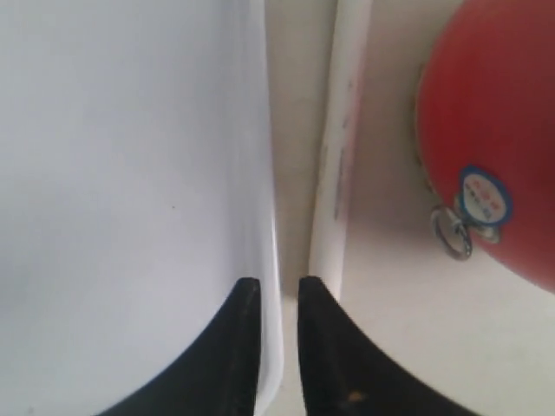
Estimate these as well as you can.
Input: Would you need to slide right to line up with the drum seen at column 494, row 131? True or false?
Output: true
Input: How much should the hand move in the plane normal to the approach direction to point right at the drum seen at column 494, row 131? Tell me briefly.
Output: Move 0.058 metres to the right and 0.048 metres up.
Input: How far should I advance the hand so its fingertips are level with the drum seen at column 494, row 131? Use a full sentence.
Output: The axial distance from the jaws to the drum seen at column 494, row 131 is 0.014 metres.
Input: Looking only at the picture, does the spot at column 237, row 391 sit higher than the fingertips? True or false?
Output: False.
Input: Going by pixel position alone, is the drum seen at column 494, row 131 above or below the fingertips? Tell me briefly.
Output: The drum seen at column 494, row 131 appears above the fingertips in the photo.
